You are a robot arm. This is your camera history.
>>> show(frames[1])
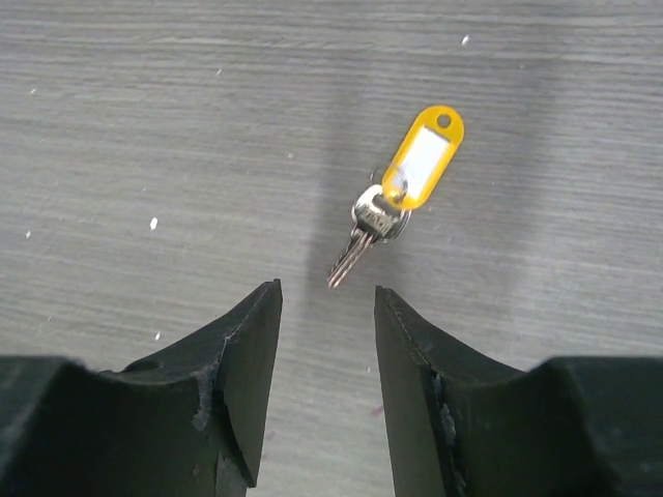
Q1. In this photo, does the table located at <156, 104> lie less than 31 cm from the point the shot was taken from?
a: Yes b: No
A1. a

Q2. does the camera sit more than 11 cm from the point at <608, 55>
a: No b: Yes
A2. b

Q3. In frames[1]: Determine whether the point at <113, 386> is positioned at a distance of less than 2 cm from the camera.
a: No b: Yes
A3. a

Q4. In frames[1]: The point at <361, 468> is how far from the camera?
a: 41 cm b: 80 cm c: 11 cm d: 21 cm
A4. d

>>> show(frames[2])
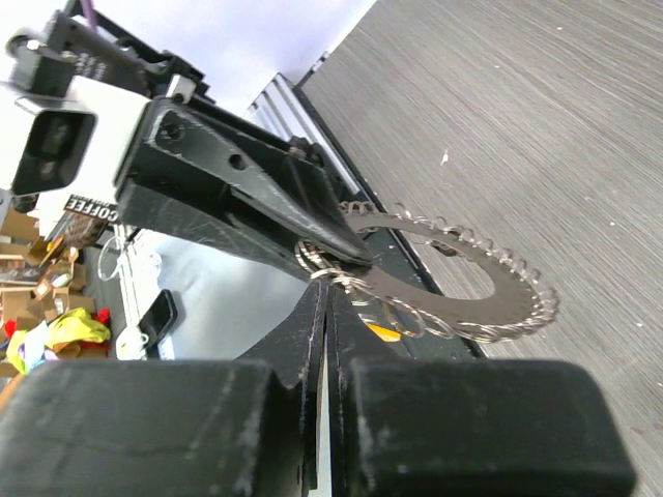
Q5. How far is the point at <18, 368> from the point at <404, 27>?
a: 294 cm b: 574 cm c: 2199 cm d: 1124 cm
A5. a

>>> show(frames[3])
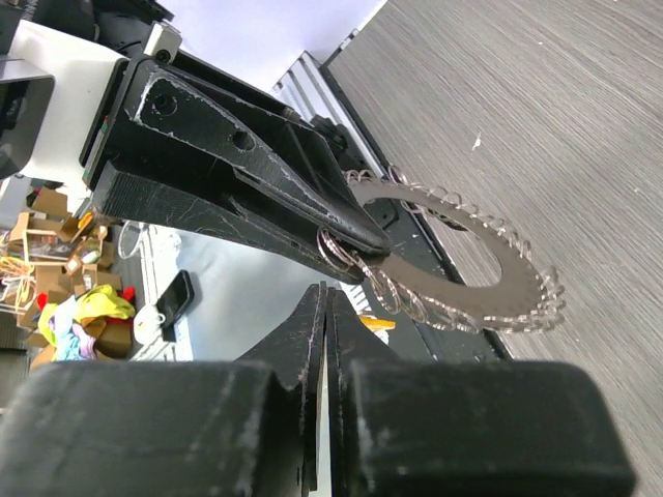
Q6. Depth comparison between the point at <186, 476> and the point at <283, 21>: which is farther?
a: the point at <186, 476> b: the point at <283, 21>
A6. b

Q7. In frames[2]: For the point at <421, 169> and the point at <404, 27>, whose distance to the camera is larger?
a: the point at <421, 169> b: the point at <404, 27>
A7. b

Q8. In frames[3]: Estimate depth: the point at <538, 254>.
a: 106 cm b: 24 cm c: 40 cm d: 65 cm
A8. c

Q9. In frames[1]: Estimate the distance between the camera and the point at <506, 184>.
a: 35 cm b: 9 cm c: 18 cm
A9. c

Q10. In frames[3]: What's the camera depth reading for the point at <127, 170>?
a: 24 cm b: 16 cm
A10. b

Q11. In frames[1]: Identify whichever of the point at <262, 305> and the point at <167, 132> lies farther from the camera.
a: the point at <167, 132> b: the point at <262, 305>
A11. a

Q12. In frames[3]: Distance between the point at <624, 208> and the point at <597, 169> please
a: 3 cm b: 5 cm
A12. b

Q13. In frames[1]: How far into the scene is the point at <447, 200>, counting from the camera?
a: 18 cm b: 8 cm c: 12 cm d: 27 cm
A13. a

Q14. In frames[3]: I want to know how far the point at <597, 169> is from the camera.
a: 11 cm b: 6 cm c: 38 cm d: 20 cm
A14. c

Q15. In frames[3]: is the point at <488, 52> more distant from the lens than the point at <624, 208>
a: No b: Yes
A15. b

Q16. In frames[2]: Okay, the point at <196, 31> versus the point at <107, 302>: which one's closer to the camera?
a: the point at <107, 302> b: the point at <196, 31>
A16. b

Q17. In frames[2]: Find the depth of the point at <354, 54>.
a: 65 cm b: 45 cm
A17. a

